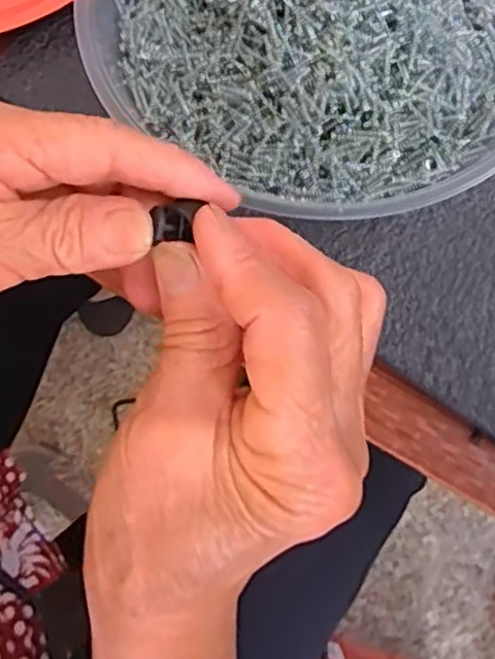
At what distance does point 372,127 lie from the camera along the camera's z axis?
28.3cm

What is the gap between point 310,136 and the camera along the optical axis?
28.5cm

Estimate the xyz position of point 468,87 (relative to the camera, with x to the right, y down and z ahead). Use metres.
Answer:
(0.104, -0.115, 0.286)

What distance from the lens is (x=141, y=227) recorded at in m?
0.198

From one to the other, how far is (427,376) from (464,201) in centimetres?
8.1

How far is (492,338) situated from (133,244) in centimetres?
16.3

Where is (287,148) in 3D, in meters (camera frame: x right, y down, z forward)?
(0.018, -0.084, 0.286)

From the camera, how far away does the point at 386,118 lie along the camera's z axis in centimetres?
28.2

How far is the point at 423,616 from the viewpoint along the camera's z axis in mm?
778

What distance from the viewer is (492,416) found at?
0.280 meters

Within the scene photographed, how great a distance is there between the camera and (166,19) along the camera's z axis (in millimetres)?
293

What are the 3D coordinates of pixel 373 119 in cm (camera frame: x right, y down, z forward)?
(5.7, -9.7, 28.2)

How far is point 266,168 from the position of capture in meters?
0.289

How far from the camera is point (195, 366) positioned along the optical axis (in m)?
0.193

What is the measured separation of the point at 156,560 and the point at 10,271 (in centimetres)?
8.6

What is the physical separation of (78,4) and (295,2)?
0.114m
